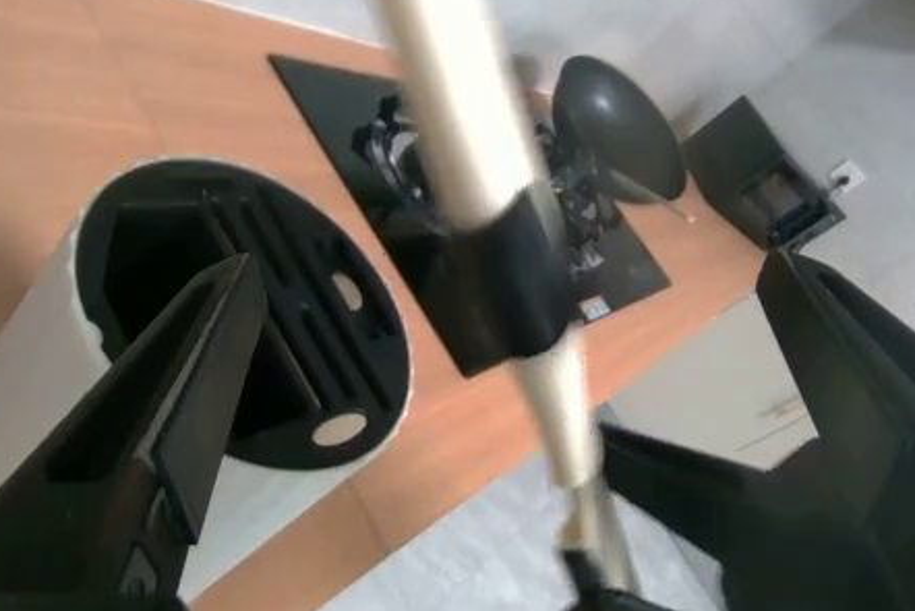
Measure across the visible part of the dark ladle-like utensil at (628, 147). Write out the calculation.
True size ≈ 28.7 cm
Opposite edges: (563, 69), (670, 197)
Size in the image = √((670 - 563)² + (197 - 69)²) = 167 px
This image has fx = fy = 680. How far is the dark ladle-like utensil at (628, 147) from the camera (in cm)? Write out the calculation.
Distance from the camera = focal length · true size / size in the image = 680 · 28.7 / 167 = 116.9 cm
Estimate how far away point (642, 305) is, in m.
1.04
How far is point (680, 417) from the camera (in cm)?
209.8
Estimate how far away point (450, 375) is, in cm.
61.7
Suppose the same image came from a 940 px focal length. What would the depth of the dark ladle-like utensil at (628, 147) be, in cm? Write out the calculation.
Distance from the camera = focal length · true size / size in the image = 940 · 28.7 / 167 = 161.5 cm
